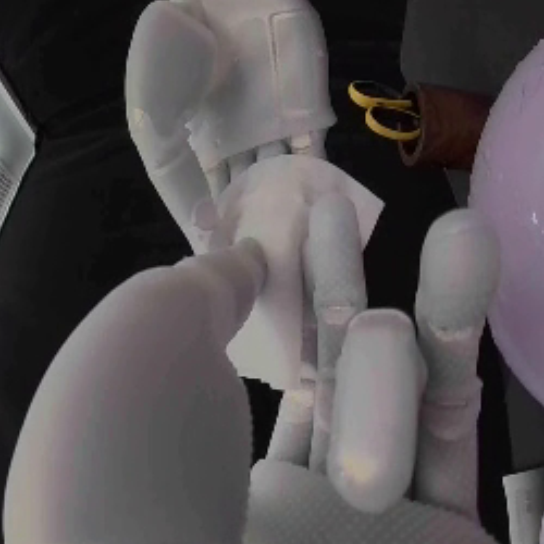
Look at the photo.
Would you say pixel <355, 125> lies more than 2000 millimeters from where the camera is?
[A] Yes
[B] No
B
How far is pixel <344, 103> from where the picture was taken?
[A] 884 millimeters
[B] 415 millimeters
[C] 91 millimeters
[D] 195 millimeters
A
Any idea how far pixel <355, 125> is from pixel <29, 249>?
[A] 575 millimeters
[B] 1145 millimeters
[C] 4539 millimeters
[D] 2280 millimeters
B
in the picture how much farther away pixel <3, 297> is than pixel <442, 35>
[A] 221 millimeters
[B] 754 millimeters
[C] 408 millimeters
C
